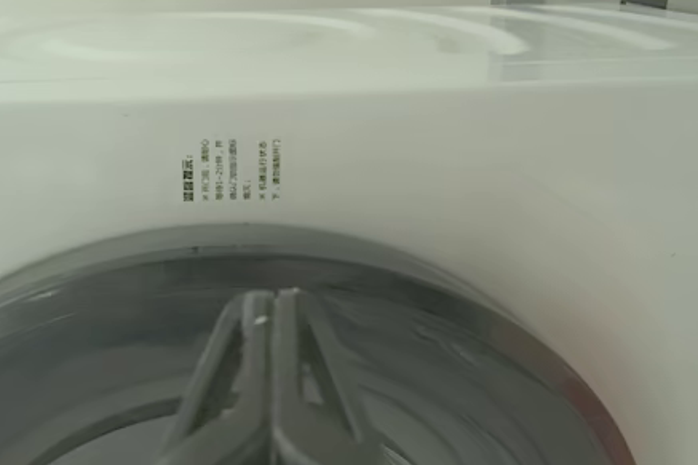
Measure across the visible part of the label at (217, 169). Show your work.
Physical size ≈ 5.2 cm
Opposite edges: (178, 169), (283, 169)
Size in the image = 283 - 178 = 105 px
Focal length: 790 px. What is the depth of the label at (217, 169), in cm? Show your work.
Depth = focal length · physical size / size in the image = 790 · 5.2 / 105 = 39.1 cm
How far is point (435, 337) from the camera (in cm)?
38.5
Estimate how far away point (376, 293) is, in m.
0.372
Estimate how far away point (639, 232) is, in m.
0.427
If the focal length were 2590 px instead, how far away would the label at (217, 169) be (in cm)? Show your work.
Depth = focal length · physical size / size in the image = 2590 · 5.2 / 105 = 128.3 cm
